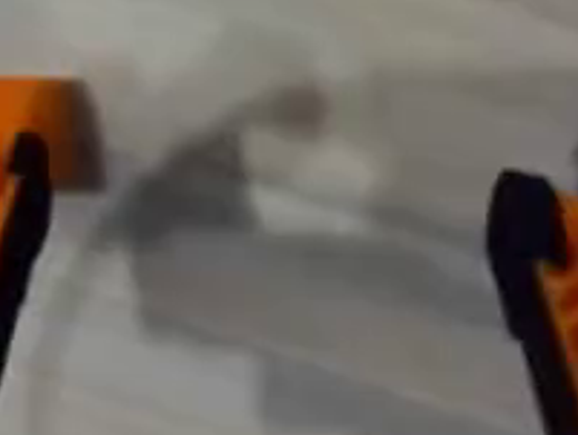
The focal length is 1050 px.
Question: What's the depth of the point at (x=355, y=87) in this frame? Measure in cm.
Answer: 37.3 cm

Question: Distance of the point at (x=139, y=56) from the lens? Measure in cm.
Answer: 37.0 cm

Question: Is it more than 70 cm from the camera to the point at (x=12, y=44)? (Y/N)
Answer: N

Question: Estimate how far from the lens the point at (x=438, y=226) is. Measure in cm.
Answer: 37.9 cm

